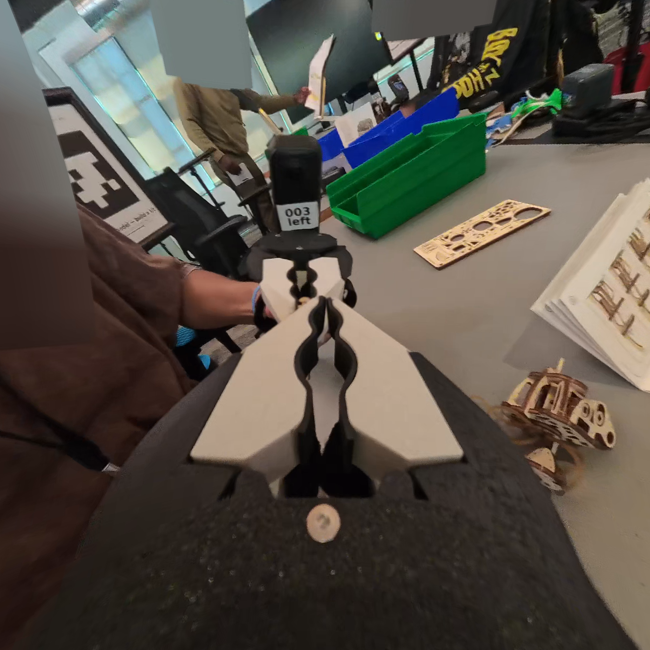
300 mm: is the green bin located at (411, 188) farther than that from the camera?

Yes

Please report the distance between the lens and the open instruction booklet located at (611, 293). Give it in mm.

The depth of the open instruction booklet located at (611, 293) is 204 mm.

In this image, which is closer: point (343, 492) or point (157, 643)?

Of the two, point (343, 492) and point (157, 643), the one nearest the camera is point (157, 643).

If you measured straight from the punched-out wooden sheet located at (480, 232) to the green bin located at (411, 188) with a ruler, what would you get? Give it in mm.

The 3D distance between the punched-out wooden sheet located at (480, 232) and the green bin located at (411, 188) comes to 187 mm.

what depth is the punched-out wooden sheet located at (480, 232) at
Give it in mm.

From where the picture was taken, the punched-out wooden sheet located at (480, 232) is about 420 mm away.

